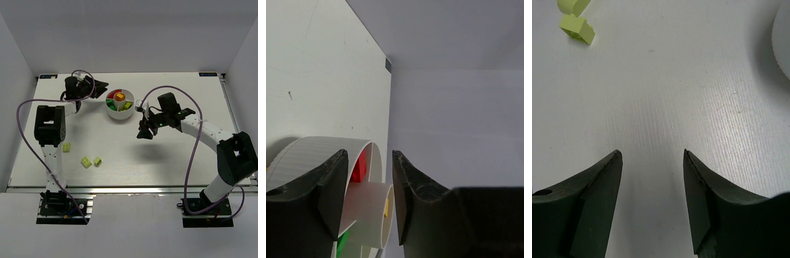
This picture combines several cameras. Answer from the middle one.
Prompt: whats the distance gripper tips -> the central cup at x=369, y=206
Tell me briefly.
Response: Close to 0.066 m.

